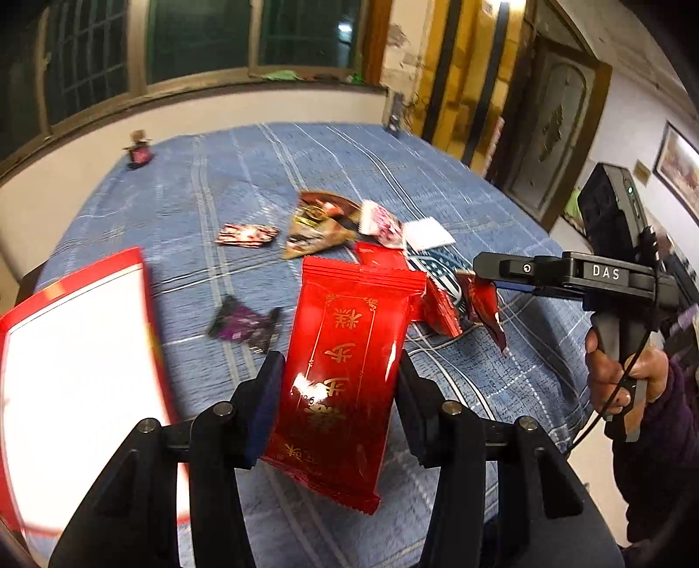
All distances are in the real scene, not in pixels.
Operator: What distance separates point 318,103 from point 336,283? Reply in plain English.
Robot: Roughly 148.0 cm.
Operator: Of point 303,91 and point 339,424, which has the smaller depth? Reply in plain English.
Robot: Point 339,424 is closer.
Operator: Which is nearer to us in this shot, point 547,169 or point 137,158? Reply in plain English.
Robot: The closer one is point 137,158.
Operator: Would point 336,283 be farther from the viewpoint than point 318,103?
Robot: no
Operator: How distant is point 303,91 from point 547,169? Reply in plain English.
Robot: Approximately 215.5 cm.
